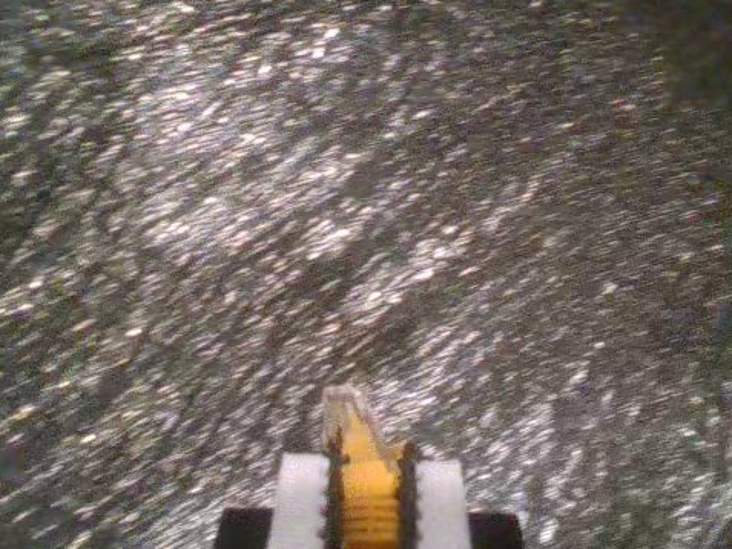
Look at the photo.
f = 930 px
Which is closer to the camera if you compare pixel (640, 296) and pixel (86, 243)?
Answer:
Closer: pixel (86, 243)
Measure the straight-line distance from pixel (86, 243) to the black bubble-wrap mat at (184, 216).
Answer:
~0.9 in
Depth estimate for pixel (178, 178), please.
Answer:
Somewhere near 8.8 in.
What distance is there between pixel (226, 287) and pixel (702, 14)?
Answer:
Looks like 5.6 in.
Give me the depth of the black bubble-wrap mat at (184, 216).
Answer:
That's 8.8 in.
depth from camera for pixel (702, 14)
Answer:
9.7 in or so.
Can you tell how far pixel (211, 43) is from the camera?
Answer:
About 8.6 in from the camera.
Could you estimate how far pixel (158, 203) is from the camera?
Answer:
Its depth is about 8.8 in.
